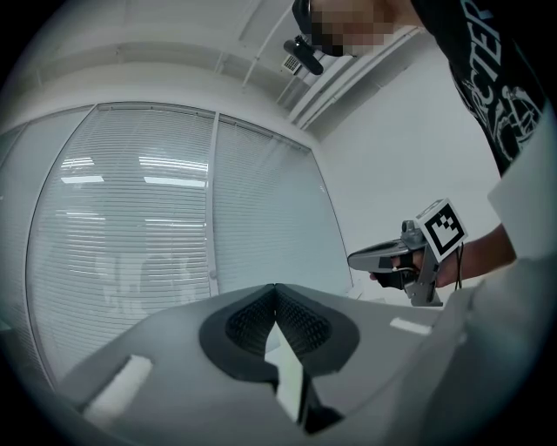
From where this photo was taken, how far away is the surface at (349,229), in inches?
47.1 inches

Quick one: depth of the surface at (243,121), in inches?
36.2 inches

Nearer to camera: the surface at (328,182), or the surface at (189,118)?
The surface at (189,118)

